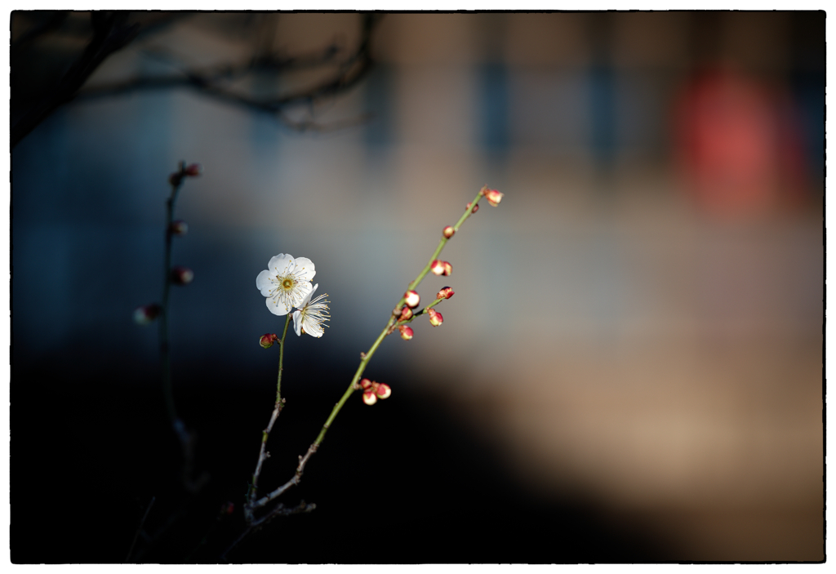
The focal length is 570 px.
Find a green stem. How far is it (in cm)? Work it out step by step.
Position in the image: (391, 323)
Opposite edges: (311, 446), (484, 188)
Size in the image = sqrt((484 - 311)^2 + (446 - 188)^2) = 311 px
Actual size ≈ 14.7 cm
Depth = focal length * actual size / size in the image = 570 * 14.7 / 311 = 26.9 cm
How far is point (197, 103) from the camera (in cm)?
38.8
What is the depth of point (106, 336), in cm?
38.3
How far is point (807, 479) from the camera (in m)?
0.383
